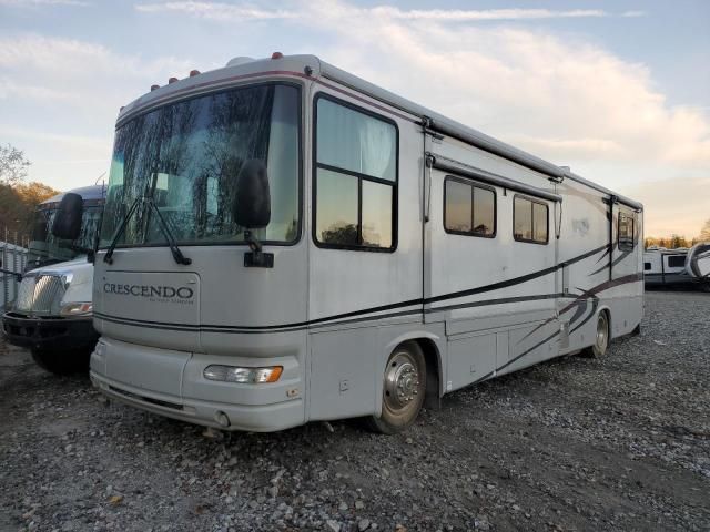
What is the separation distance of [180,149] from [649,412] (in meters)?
5.62

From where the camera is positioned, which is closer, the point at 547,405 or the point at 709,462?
the point at 709,462

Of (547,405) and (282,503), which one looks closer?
(282,503)

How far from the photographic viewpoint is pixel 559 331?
764 centimetres

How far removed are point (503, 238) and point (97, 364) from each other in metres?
4.41

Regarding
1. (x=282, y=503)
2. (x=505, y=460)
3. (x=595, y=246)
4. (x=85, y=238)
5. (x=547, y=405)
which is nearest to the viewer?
(x=282, y=503)

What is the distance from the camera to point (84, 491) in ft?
12.3

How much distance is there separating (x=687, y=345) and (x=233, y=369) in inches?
402

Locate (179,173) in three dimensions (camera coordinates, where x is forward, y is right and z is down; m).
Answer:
(4.12, -1.36, -0.72)

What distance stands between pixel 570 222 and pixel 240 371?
19.8 feet

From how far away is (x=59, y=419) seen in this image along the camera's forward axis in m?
5.29

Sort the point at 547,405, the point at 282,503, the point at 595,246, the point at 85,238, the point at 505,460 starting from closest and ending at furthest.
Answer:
the point at 282,503, the point at 505,460, the point at 547,405, the point at 85,238, the point at 595,246

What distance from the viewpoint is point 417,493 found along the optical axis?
12.5 feet

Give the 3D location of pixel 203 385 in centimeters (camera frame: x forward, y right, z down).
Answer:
(373, -106, 83)

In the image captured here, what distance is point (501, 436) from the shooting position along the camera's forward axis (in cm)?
507

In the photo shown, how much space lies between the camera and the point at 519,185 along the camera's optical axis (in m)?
6.54

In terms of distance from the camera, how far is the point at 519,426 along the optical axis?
17.7ft

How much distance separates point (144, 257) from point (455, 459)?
301cm

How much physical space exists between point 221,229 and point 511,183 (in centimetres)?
389

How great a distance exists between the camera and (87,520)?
3389 mm

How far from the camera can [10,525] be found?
332 centimetres

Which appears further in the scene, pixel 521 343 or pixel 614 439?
pixel 521 343

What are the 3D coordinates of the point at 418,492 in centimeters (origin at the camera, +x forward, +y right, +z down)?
(384, 46, 163)
